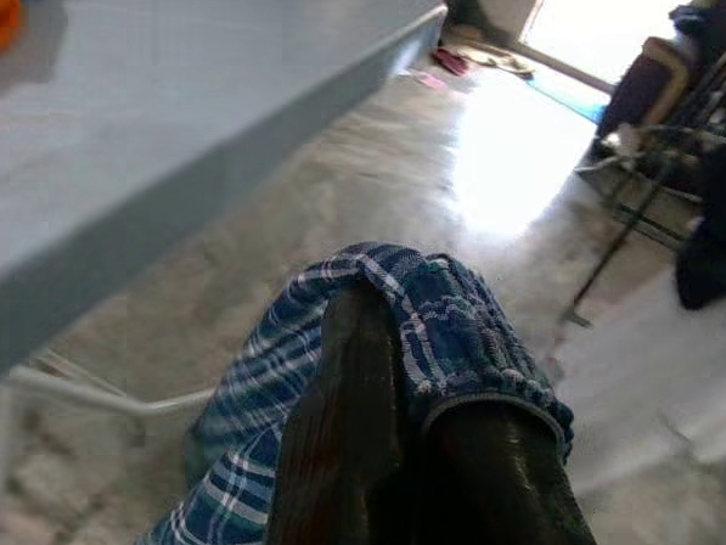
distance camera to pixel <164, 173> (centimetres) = 19.2
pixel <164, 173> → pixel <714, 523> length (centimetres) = 129.9
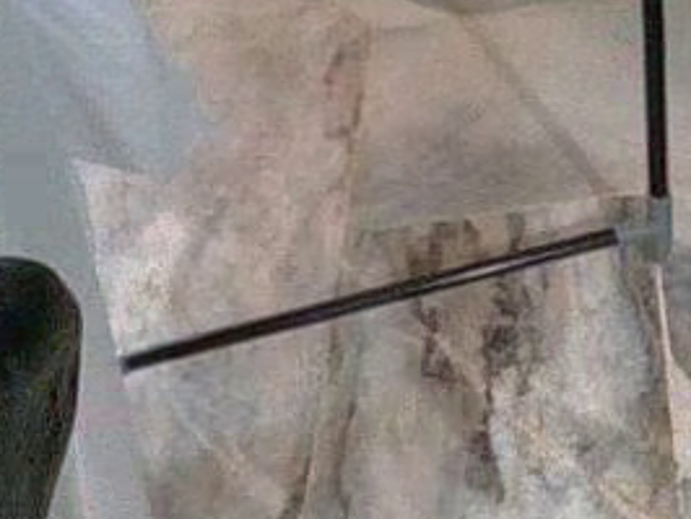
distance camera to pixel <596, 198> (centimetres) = 104.7
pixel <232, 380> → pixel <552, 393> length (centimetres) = 28.5
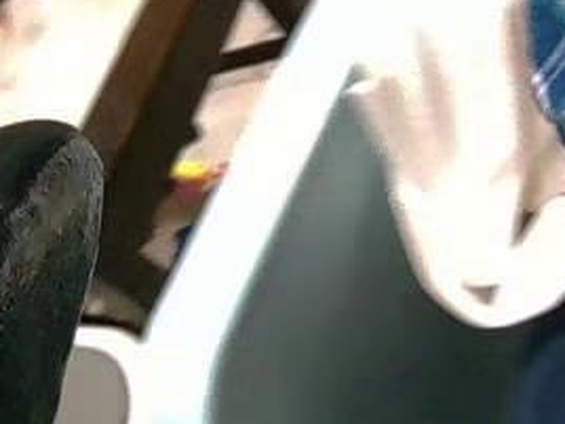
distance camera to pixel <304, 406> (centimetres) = 25.3
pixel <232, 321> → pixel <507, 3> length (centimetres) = 11.4
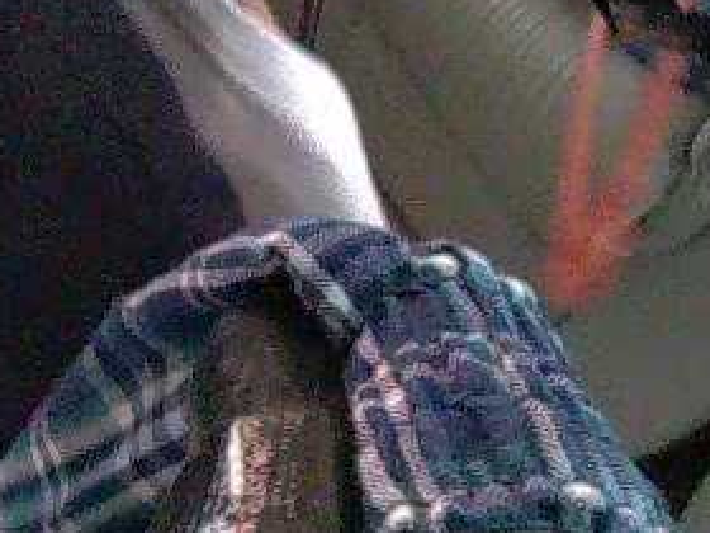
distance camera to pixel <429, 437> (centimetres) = 6.6
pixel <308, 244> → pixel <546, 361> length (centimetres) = 2.3
